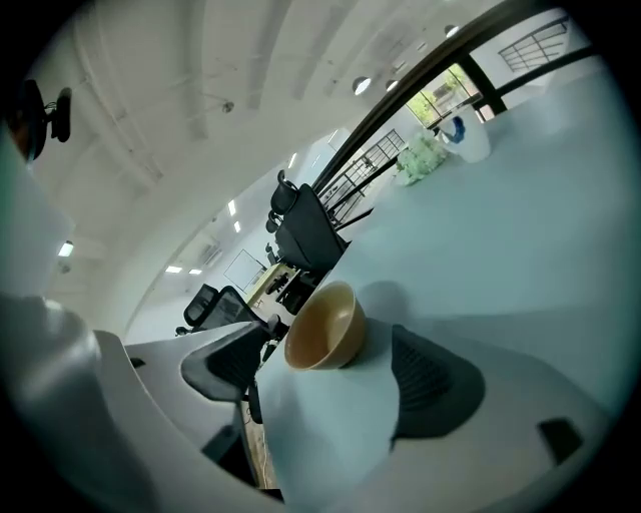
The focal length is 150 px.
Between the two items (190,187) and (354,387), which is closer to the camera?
(354,387)

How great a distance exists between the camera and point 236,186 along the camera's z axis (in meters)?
2.512

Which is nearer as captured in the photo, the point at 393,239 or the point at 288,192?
the point at 393,239

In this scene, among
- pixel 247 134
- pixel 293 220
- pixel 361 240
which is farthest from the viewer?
pixel 247 134

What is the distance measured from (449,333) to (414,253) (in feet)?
0.393

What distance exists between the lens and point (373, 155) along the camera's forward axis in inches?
195.79

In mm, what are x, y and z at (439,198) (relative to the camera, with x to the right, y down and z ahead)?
(206, -95, 219)

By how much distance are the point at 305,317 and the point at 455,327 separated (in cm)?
17.8

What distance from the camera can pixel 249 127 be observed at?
8.762 feet

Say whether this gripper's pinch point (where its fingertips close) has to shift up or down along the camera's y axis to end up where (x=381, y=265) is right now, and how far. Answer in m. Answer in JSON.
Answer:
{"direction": "up", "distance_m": 0.033}

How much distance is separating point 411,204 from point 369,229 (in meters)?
0.123

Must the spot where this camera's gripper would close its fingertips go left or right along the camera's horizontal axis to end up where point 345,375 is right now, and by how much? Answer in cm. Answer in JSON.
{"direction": "right", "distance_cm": 3.2}

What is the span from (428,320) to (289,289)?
43.17 inches

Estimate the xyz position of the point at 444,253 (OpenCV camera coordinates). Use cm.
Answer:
(14.3, 0.1, 14.9)

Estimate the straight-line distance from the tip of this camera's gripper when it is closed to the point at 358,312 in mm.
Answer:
63

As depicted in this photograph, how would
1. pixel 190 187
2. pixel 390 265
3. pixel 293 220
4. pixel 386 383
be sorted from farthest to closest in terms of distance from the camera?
pixel 190 187, pixel 293 220, pixel 390 265, pixel 386 383

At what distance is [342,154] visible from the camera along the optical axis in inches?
28.85

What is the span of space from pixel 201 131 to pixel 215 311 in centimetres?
353.5

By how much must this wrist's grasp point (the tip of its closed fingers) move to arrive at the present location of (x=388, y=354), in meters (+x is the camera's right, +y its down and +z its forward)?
(0.071, 0.045, 0.017)

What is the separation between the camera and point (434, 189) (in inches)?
9.83

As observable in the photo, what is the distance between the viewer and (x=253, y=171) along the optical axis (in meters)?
2.703

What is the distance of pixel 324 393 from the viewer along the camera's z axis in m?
0.136

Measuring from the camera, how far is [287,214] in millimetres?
1009

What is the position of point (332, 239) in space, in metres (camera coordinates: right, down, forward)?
(0.050, -0.063, 0.736)

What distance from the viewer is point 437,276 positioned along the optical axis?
13.9 centimetres

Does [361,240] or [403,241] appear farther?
[361,240]

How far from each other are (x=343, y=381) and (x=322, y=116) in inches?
218.09
